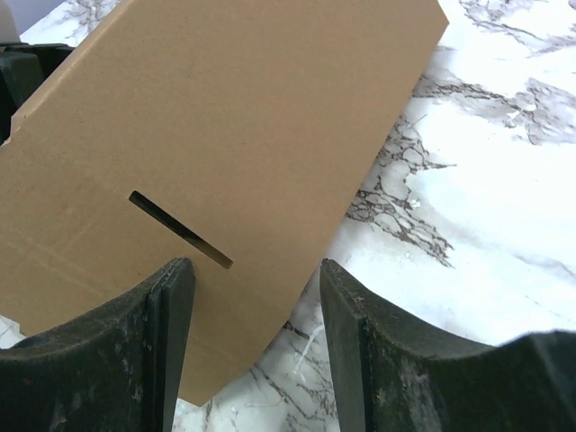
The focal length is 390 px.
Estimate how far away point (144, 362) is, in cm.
9.2
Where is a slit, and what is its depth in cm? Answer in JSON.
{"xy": [138, 198], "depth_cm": 14.5}
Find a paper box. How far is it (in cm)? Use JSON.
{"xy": [209, 119], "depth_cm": 14.9}
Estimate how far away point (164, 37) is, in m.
0.137
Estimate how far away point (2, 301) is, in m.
0.135
